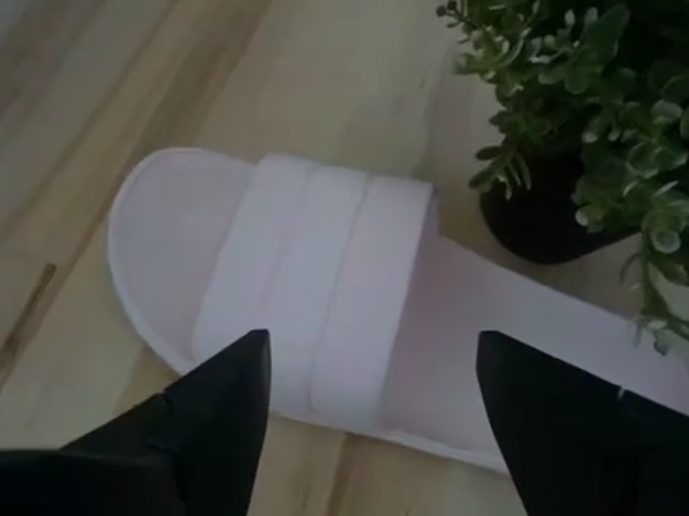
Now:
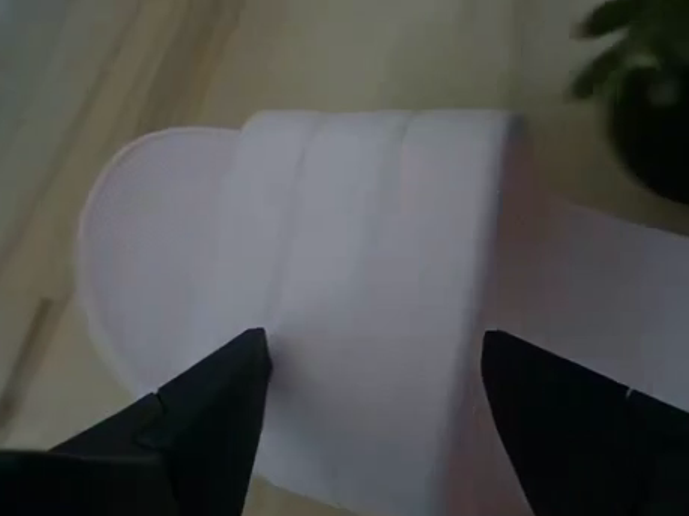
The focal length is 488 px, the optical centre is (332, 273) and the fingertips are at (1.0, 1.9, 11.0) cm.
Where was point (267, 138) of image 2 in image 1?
[275, 176]
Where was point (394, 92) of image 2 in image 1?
[344, 148]
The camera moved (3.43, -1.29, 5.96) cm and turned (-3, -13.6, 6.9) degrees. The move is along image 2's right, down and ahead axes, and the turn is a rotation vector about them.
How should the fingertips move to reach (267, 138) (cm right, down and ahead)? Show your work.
In image 1: (275, 176)
Lens distortion: small
With the camera's turn undone = (275, 176) rotated by (3, 13.6, -6.9) degrees = (378, 150)
Parallax in x = 378 - 267 = 111 px
Pixels from centre = 378 - 332 = 46 px
Depth = (focal length × move right - pixels from centre × move ahead) / parallax = (488 × 3.43 - 46 × 5.96) / 111 = (1673.84 - 274.16) / 111 = 1399.68 / 111 = 12.6 cm
Right of the camera = (x - centre x) × depth / focal length = (267 - 332) × 12.6 / 488 = -1.7 cm
Down from the camera = (y - centre y) × depth / focal length = (138 - 273) × 12.6 / 488 = -3.5 cm
Offset = (right, down, depth) - fingertips = (-1.7, -3.5, 12.6) - (1.0, 1.9, 11.0) = (-2.7, -5.4, 1.6) cm
If I closed now, would that point be between the fingertips? no
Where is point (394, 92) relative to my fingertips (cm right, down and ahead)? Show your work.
In image 1: (344, 148)
Lens distortion: small
With the camera's turn undone = (344, 148) rotated by (3, 13.6, -6.9) degrees = (446, 108)
Parallax in x = 446 - 394 = 52 px
Pixels from centre = 446 - 332 = 114 px
Depth = (focal length × move right - pixels from centre × move ahead) / parallax = (488 × 3.43 - 114 × 5.96) / 52 = (1673.84 - 679.44) / 52 = 994.4 / 52 = 19.1 cm
Right of the camera = (x - centre x) × depth / focal length = (394 - 332) × 19.1 / 488 = 2.4 cm
Down from the camera = (y - centre y) × depth / focal length = (92 - 273) × 19.1 / 488 = -7.1 cm
Offset = (right, down, depth) - fingertips = (2.4, -7.1, 19.1) - (1.0, 1.9, 11.0) = (1.4, -9.0, 8.1) cm
If I closed now, would that point be between the fingertips? no
